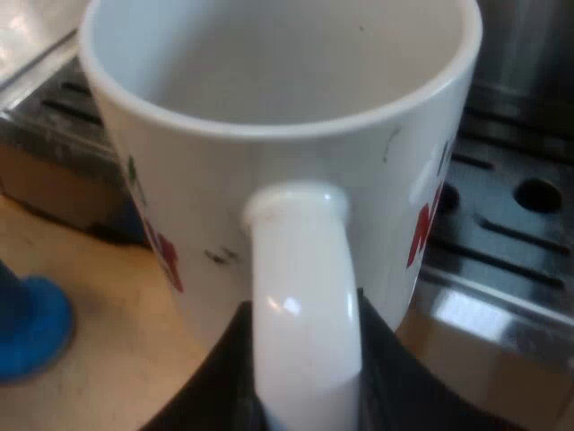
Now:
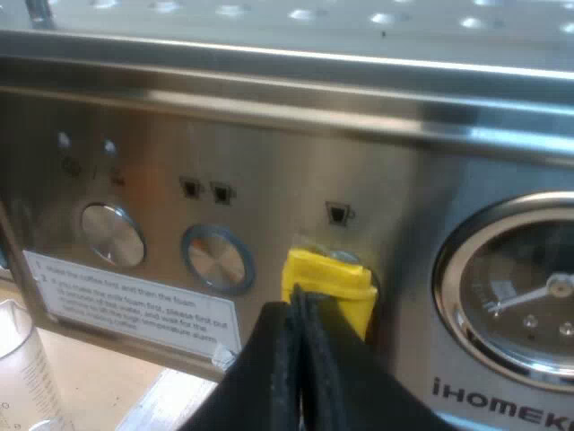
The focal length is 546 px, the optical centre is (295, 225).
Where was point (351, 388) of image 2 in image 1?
on the gripper
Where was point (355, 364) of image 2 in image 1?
on the gripper
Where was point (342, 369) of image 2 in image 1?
on the gripper
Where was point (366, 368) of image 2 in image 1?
on the gripper
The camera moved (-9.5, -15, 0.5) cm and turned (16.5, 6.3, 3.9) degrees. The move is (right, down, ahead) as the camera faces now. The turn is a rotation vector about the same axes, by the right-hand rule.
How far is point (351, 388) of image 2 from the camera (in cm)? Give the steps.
In image 1: it moves with the camera, so can't triangulate
Estimated depth ≈ 8.8 cm
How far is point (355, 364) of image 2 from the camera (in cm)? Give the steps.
In image 1: it moves with the camera, so can't triangulate
Estimated depth ≈ 9.5 cm
